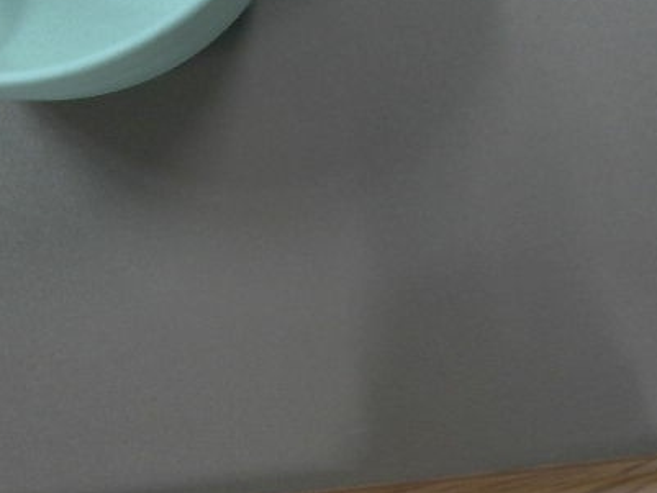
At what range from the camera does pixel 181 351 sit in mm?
211

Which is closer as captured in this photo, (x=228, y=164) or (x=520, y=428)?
(x=520, y=428)

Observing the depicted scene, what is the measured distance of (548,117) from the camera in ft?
0.69

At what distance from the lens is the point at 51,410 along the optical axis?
0.21 metres

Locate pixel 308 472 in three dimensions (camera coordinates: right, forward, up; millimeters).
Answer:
(-5, 202, -59)

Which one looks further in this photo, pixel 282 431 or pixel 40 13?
pixel 40 13

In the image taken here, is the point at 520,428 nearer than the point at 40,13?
Yes

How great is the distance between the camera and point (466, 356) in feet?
0.66

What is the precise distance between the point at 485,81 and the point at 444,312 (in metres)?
0.07

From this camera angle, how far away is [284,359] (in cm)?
20.8

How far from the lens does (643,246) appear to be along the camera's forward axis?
20.1cm

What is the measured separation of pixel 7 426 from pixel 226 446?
61 mm

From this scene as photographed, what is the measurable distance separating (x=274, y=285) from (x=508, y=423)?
0.07 meters

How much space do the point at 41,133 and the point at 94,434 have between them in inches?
3.46

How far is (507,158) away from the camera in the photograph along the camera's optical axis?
0.687ft

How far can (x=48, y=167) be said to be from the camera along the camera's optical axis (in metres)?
0.23

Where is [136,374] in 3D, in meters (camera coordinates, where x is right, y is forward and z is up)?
(-0.052, 0.212, -0.035)

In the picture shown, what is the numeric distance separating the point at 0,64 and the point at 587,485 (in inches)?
7.50

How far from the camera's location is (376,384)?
204mm

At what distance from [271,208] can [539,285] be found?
7.7 centimetres

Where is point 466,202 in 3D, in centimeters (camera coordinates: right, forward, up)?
(3.8, 20.9, 1.2)
